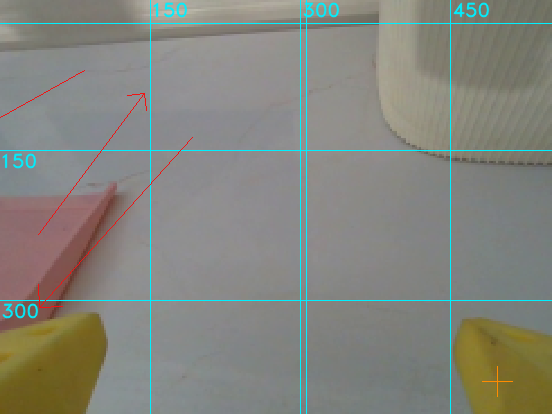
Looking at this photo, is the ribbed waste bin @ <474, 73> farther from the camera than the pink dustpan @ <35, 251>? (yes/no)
no

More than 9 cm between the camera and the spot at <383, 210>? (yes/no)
yes

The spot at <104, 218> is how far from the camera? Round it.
23 cm

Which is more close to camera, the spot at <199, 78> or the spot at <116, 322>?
the spot at <116, 322>

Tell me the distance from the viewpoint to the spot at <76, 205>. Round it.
24 cm

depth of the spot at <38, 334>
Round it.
8 cm

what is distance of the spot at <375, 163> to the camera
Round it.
23 cm

